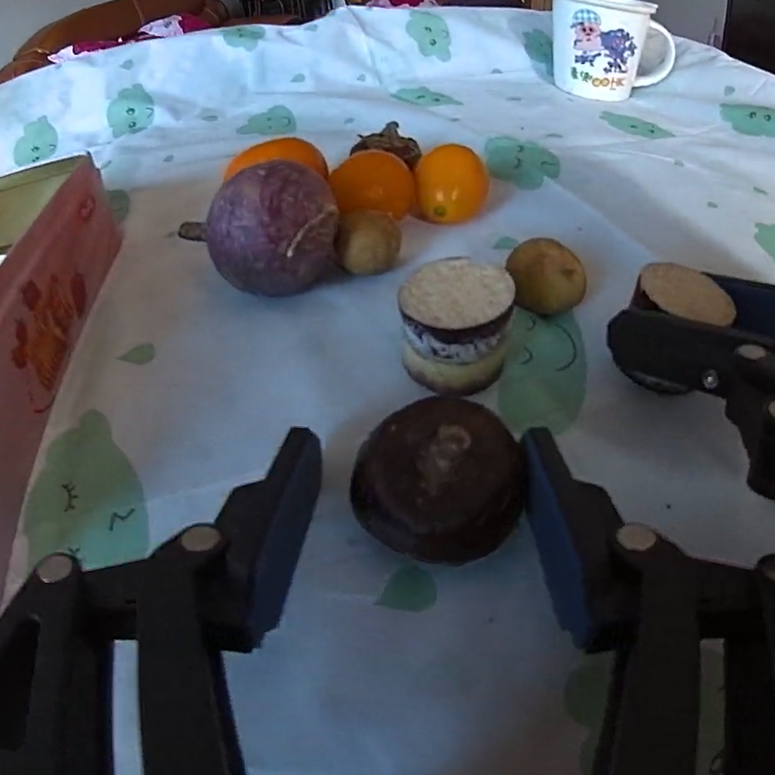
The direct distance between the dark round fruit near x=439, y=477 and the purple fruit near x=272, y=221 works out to 9.7cm.
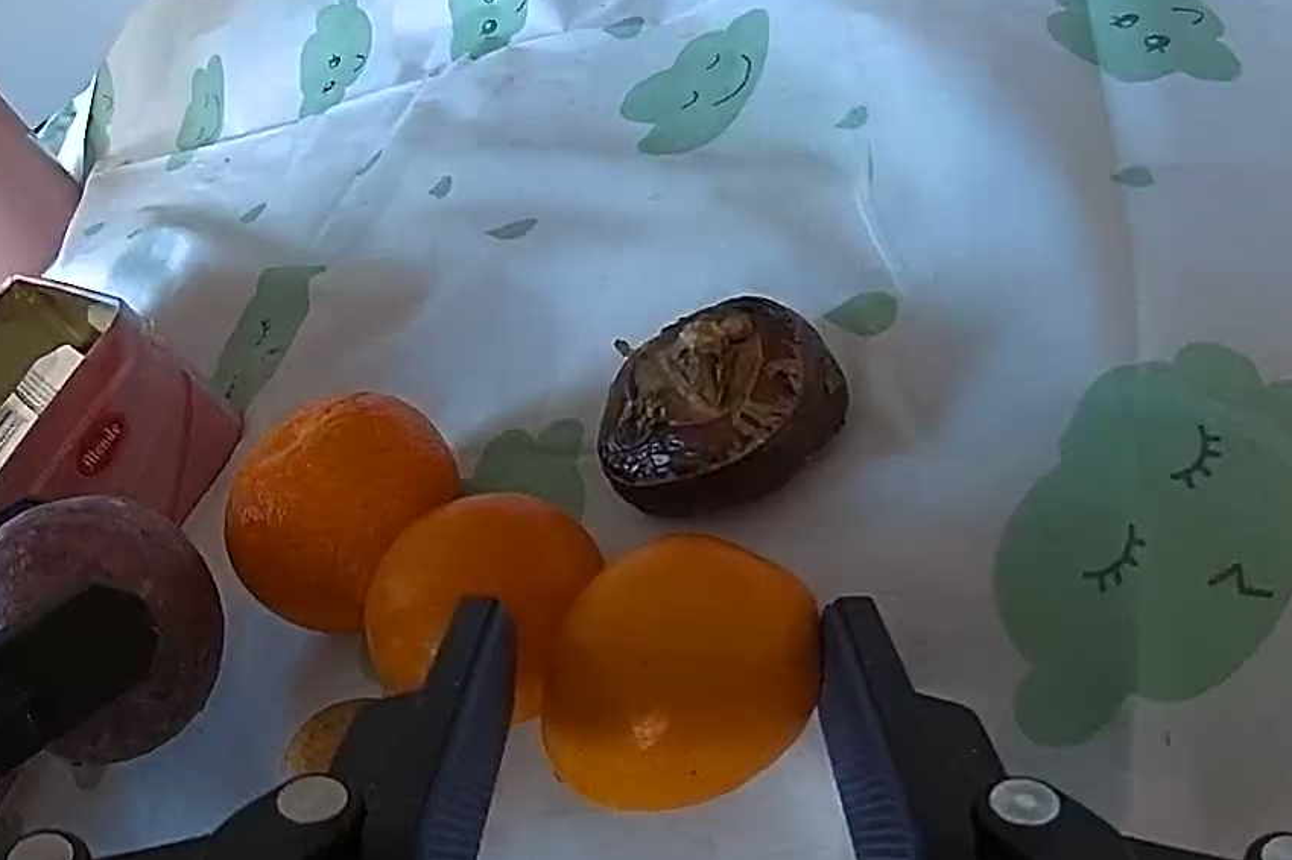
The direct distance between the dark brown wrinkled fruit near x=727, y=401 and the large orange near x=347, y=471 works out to 6.5cm.
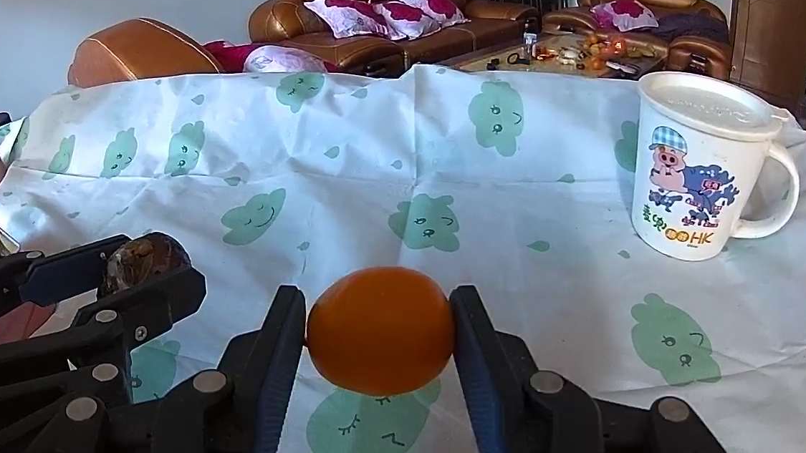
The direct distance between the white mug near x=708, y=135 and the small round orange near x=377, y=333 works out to 20.1cm.
